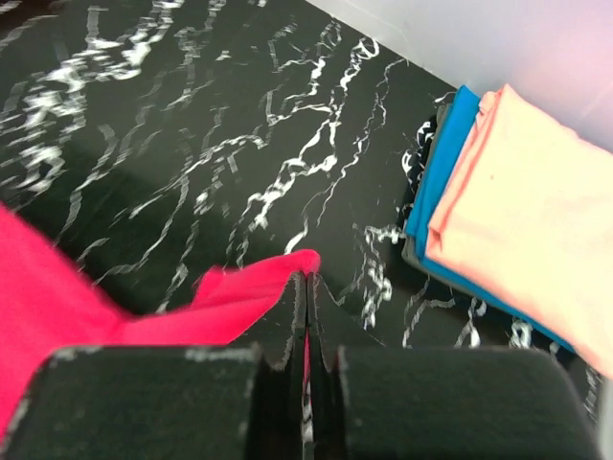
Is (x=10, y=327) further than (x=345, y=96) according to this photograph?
No

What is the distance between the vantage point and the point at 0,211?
286 millimetres

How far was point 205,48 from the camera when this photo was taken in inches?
15.37

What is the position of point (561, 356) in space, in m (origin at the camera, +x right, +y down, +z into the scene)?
(0.257, 0.126, 0.379)

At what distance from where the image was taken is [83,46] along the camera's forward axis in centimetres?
35.8

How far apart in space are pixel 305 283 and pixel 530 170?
324mm

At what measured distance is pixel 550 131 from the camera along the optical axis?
0.381 metres

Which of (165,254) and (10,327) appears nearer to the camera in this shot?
(10,327)

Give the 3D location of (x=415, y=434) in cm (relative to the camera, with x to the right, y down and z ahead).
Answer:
(0.8, 1.6, 3.0)

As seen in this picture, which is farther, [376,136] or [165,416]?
[376,136]

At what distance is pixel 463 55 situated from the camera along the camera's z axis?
1.374 ft

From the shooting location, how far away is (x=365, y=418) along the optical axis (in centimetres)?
3.1

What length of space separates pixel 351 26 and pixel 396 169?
0.192 metres

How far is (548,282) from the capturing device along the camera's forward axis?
13.19 inches

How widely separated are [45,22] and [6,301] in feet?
0.887

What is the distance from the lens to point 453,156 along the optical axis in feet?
1.257

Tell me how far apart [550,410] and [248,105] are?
388mm

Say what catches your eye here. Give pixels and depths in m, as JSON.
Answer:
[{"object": "salmon-peach t-shirt", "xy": [536, 220], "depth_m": 0.348}, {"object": "teal-blue t-shirt", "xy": [445, 177], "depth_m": 0.373}]
